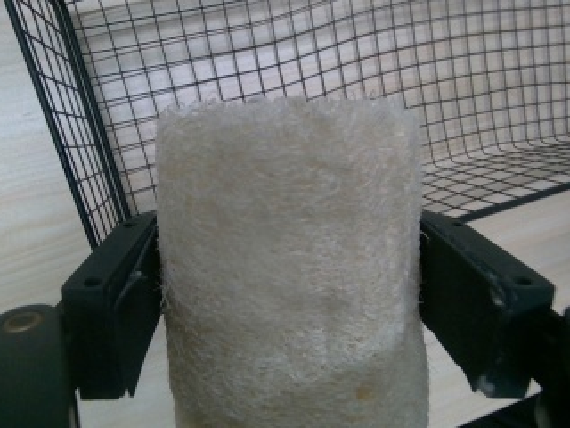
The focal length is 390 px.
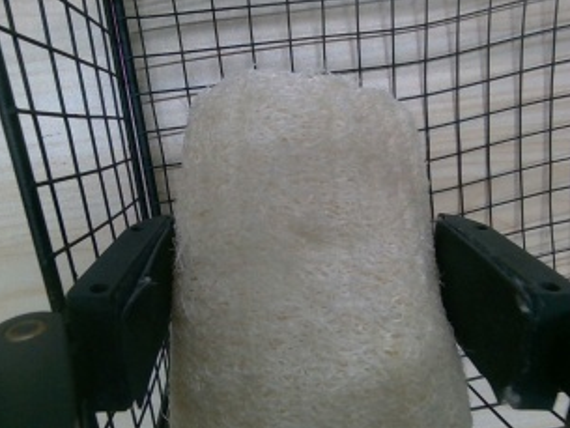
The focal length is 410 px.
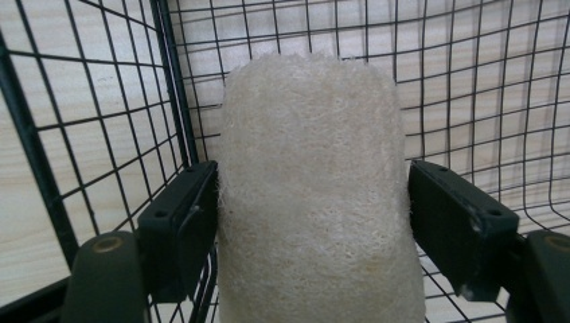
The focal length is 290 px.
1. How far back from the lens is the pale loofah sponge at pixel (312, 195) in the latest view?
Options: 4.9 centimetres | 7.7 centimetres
7.7 centimetres
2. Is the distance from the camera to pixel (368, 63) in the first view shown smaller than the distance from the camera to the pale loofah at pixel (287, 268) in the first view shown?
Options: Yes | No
No
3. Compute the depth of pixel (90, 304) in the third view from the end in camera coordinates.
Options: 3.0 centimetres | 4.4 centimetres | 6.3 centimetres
6.3 centimetres
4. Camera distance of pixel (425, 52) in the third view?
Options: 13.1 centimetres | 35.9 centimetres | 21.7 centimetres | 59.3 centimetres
13.1 centimetres
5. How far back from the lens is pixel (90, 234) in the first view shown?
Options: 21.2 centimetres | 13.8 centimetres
13.8 centimetres
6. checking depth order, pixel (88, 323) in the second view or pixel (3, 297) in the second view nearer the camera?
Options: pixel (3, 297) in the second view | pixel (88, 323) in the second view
pixel (88, 323) in the second view
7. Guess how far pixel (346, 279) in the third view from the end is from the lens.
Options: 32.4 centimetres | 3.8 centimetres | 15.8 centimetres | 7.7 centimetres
7.7 centimetres
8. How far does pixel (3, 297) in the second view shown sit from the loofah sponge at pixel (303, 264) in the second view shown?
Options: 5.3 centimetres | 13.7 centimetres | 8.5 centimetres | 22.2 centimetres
13.7 centimetres
